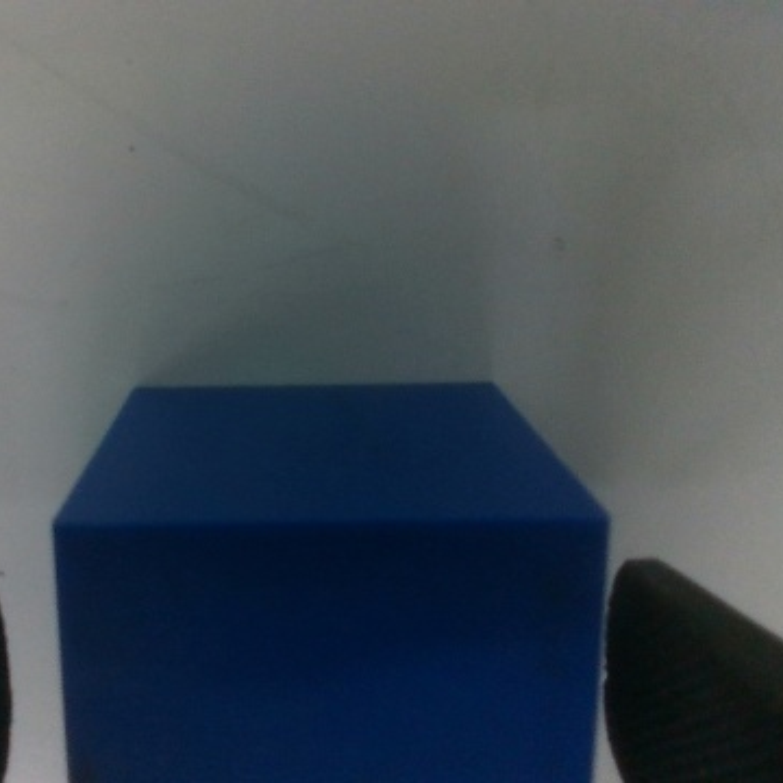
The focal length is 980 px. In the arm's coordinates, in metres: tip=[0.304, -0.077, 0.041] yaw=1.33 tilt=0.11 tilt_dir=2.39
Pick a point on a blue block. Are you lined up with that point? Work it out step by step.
Blue block: at (333, 540)
Where the gripper would land: (305, 648)
Gap right in the image ≈ 0.002 m
Gap up in the image ≈ 0.022 m
Image right, in the arm's axes = (cos(yaw), sin(yaw)) = (cos(1.33), sin(1.33)) = (0.238, 0.971)
Image up, in the arm's axes = (-sin(yaw), cos(yaw)) = (-0.971, 0.238)
Move = gap right · image right + gap up · image up = 0.002 · (0.238, 0.971) + 0.022 · (-0.971, 0.238) = (-0.021, 0.007) m
New position = tip + move = (0.304, -0.077) + (-0.021, 0.007) = (0.283, -0.070) m
Length of the move = √((-0.021)² + 0.007²) = 0.022 m
Lined up (within 0.02 m)? 0.022 ≥ 0.02, so no
